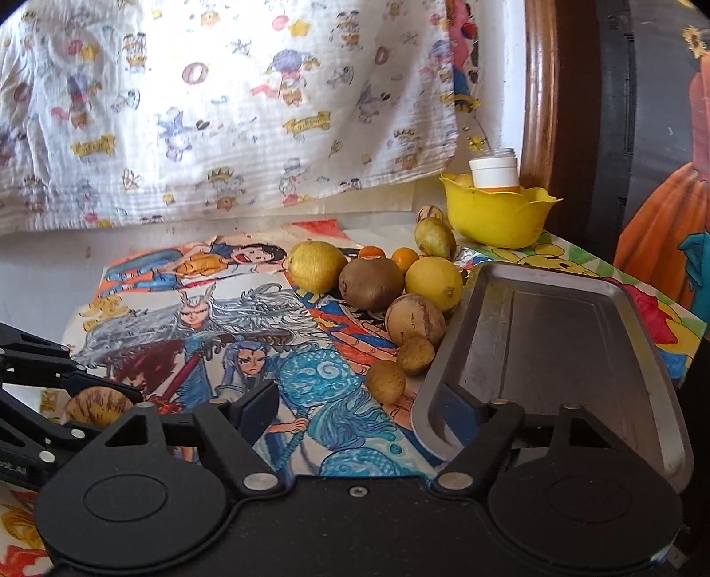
(1) Estimate the true distance between the metal tray seen at (621, 310) and the spot at pixel (631, 323).
Solution: 1.3 inches
(2) The spot at pixel (566, 386) and the spot at pixel (330, 239): distance?
Solution: 15.8 inches
(3) Camera distance of the spot at pixel (136, 96)?
Solution: 11.5 inches
(4) camera distance: the metal tray seen at (621, 310) less than the spot at pixel (566, 386)?
Solution: no
(5) Taking depth into account, what's the distance between the spot at pixel (285, 381) and the spot at pixel (136, 96)?
Solution: 16.1 inches
(6) What depth would a depth sensor at the camera report for the spot at pixel (631, 323)?
Solution: 10.1 inches
(7) What distance separates the spot at pixel (377, 431) from the spot at pixel (572, 195)?
Solution: 27.3 inches
(8) How far does the camera sit from the spot at pixel (285, 381)?
Solution: 8.8 inches
